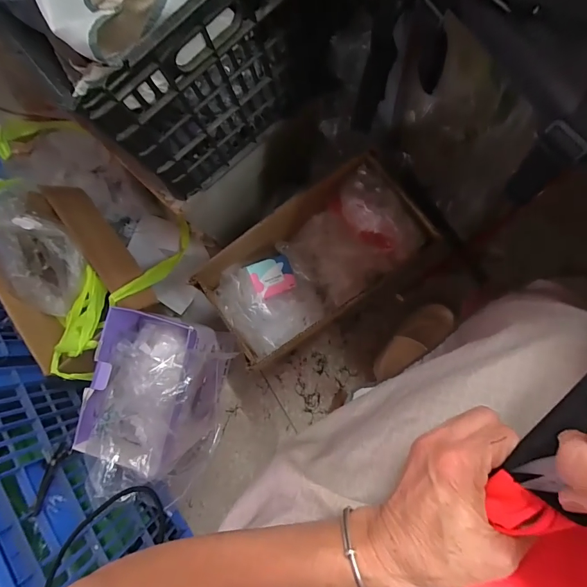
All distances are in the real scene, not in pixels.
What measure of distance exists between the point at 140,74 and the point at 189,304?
73.1 centimetres

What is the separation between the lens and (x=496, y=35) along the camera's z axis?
291mm

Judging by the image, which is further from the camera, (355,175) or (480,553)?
(355,175)

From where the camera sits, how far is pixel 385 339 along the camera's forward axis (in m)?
0.96

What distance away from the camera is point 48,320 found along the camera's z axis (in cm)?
92.1

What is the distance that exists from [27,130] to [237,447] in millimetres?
1196

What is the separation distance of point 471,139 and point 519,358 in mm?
614

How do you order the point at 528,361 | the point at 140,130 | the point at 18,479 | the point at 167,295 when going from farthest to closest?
the point at 167,295 → the point at 18,479 → the point at 140,130 → the point at 528,361

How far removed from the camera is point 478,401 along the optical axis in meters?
0.32

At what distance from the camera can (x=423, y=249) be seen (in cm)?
75.0

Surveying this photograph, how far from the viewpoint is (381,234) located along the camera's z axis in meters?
0.74

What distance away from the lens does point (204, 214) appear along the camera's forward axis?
773mm

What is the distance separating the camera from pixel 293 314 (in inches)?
34.49

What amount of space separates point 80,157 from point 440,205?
1.07 metres

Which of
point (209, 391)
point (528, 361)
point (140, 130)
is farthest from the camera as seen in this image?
point (209, 391)

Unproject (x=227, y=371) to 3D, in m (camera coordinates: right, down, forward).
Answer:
(-0.184, 0.216, 1.022)

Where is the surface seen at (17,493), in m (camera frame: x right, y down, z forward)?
(-0.484, 0.350, 0.645)

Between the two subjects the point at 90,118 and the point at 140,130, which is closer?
the point at 90,118

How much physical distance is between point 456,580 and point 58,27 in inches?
22.60

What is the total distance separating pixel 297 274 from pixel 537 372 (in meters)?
0.66

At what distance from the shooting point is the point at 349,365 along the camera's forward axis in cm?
100.0

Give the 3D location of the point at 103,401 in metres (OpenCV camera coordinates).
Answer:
(-0.370, 0.210, 0.719)

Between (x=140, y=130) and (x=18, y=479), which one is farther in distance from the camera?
(x=18, y=479)
